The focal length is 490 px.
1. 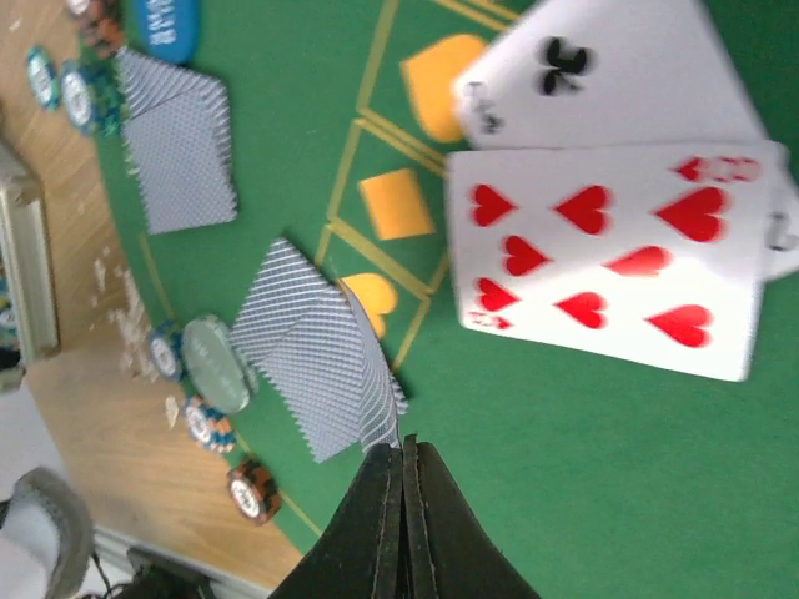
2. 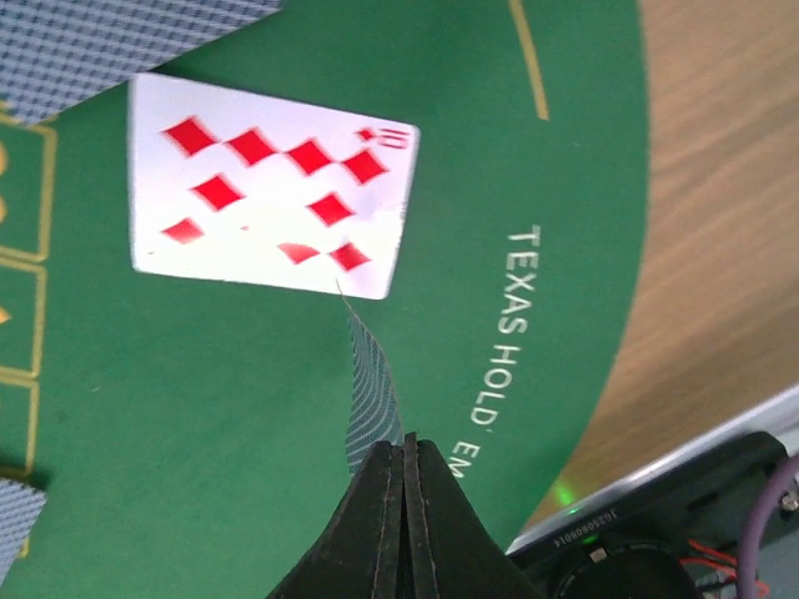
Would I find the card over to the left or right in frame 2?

left

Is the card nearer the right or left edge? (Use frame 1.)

right

